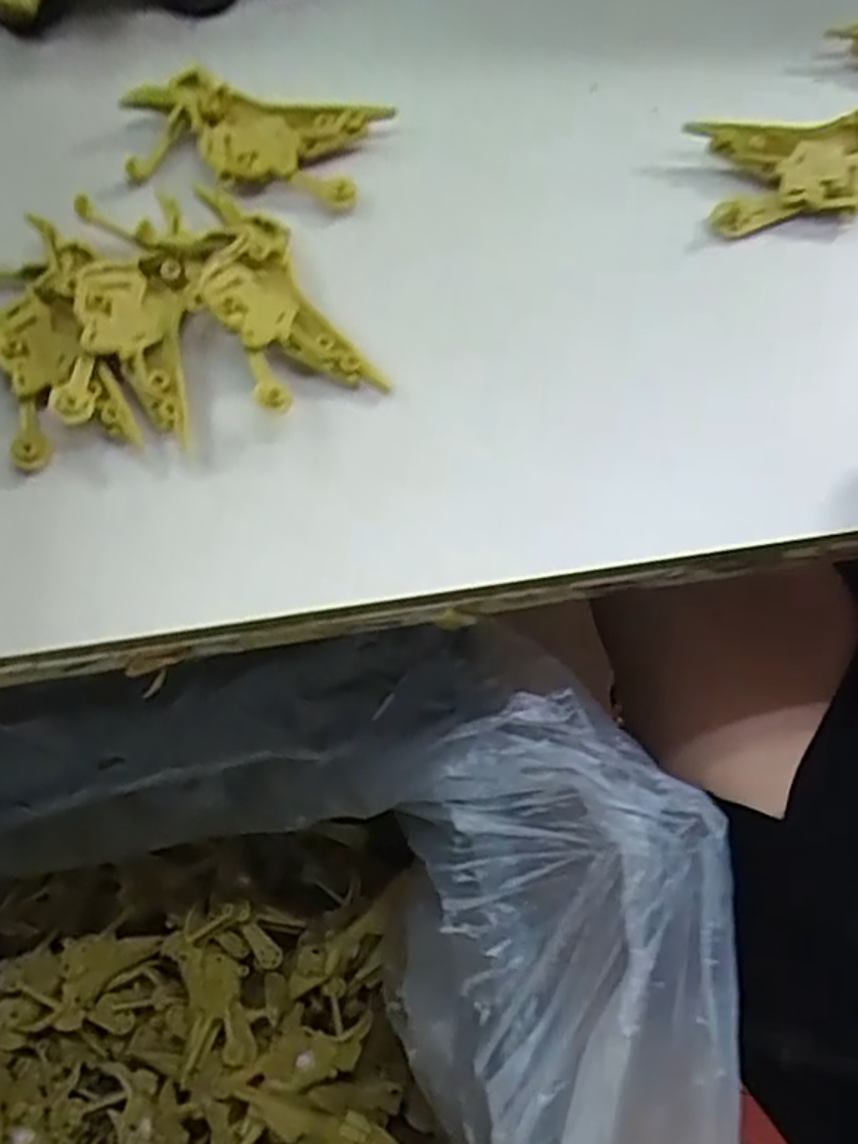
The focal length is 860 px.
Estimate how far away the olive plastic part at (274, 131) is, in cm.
35.2
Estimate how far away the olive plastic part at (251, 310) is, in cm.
32.1
